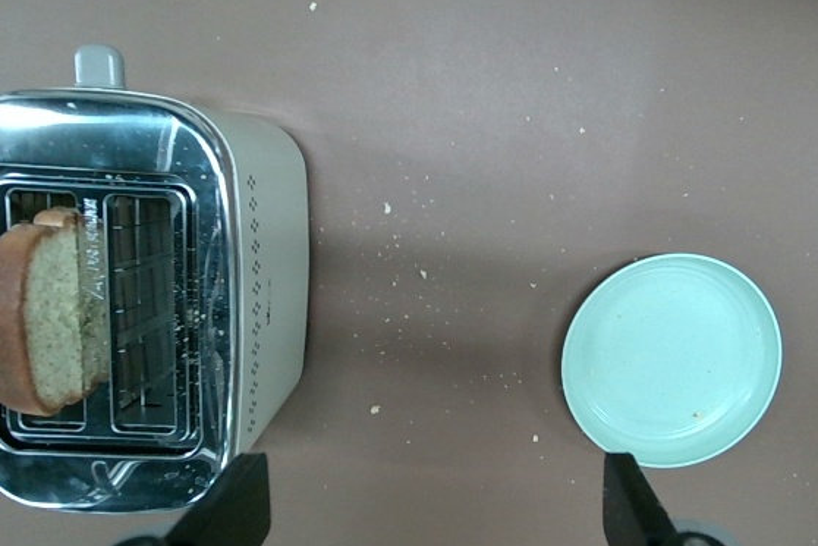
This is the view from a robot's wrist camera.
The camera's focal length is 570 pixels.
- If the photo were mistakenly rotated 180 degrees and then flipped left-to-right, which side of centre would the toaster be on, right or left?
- Left
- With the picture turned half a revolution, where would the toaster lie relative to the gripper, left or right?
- Right
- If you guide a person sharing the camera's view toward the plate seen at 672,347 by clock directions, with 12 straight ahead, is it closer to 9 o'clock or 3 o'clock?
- 3 o'clock
